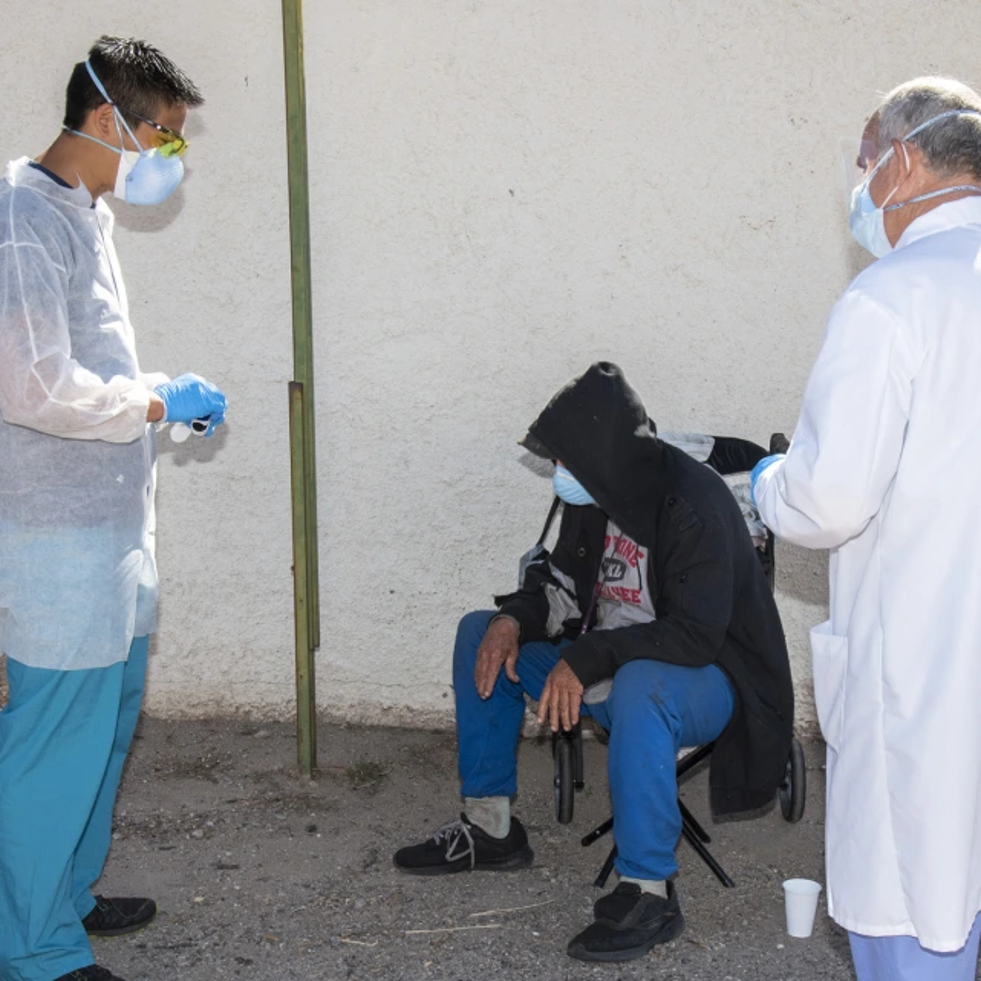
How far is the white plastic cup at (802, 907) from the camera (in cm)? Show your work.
Opposite edges: (802, 878), (802, 938)
Physical size ≈ 14.3 cm
Size in the image = 938 − 878 = 60 px
Focal length ≈ 1530 px
Distance from the camera = focal length × physical size / size in the image = 1530 × 14.3 / 60 = 364.6 cm
